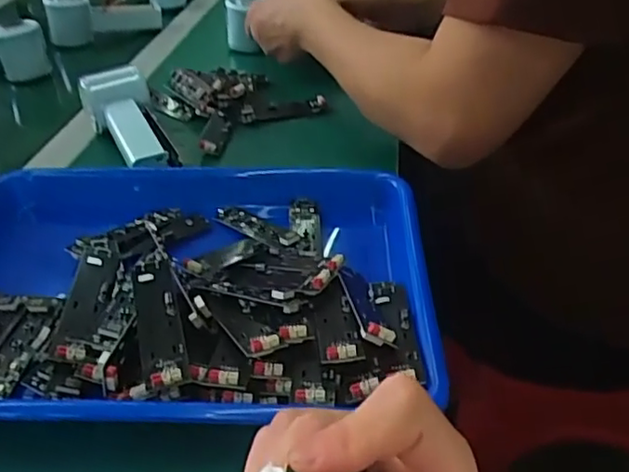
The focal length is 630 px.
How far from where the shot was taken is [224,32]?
2.800 ft

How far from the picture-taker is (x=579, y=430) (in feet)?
2.63

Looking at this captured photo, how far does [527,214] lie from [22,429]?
57.0cm

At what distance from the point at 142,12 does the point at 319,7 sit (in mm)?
340

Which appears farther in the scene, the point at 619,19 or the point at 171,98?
the point at 171,98

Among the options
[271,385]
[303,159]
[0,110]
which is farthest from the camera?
[0,110]

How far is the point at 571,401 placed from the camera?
0.79m

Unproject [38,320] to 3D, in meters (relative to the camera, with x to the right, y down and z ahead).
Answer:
(-0.174, 0.053, 0.399)

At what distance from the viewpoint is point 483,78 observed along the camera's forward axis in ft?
1.50

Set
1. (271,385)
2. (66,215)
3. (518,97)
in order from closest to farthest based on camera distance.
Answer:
(271,385) → (518,97) → (66,215)

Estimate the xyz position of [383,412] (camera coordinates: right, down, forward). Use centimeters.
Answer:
(2.1, 5.5, 19.8)

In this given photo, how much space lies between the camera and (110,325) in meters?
0.37

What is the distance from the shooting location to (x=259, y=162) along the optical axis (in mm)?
630

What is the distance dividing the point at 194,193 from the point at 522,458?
0.59m

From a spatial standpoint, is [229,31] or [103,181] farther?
[229,31]

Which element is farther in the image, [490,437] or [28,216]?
[490,437]

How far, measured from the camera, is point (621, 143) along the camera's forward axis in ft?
2.06

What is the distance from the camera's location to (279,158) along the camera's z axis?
0.63 m

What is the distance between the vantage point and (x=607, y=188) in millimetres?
692

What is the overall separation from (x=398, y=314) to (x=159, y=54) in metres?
0.72

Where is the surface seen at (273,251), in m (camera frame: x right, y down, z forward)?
(-0.029, 0.011, 0.448)

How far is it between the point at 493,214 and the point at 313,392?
0.46 metres

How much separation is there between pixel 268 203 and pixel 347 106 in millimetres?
190
